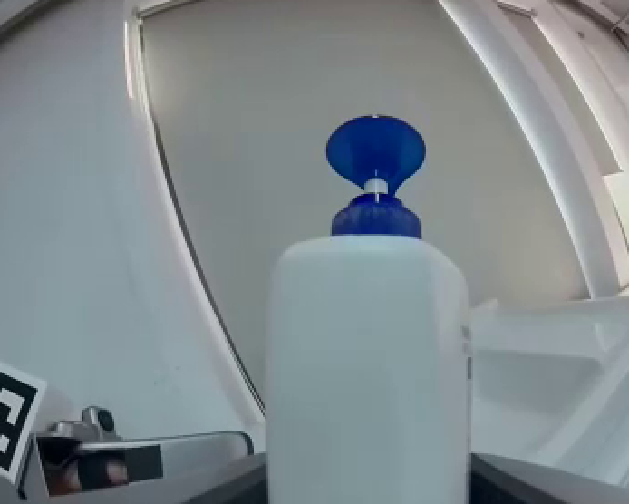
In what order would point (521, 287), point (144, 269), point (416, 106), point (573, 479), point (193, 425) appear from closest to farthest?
point (573, 479) → point (193, 425) → point (144, 269) → point (521, 287) → point (416, 106)

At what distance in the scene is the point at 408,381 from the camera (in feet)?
0.205

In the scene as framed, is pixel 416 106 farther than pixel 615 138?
No

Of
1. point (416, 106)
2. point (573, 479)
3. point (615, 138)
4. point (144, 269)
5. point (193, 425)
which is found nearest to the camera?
point (573, 479)

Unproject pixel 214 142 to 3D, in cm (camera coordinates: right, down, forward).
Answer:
(-32.5, -35.5, 89.7)

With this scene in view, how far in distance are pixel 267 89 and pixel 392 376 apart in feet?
3.661

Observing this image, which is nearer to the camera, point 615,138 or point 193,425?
point 193,425

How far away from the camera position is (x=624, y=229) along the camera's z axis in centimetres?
128.9

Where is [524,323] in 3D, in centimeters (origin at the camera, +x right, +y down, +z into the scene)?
(49.3, 15.4, 50.6)

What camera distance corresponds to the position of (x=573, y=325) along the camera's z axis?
0.368m

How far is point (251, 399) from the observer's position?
0.694 metres

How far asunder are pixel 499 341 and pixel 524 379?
12.5 cm

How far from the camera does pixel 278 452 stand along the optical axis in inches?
2.55

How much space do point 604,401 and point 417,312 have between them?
1.100 ft

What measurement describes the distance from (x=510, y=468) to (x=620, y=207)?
2578 millimetres

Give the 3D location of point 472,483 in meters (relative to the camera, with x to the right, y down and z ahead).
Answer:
(0.047, 0.073, 0.057)

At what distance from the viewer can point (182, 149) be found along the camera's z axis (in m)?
0.881

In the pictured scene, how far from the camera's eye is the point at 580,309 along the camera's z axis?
15.69 inches

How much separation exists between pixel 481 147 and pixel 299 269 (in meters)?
1.303

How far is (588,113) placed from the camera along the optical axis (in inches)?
53.99

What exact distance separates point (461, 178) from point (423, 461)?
44.85 inches

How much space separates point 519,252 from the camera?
3.118 ft

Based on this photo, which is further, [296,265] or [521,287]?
[521,287]
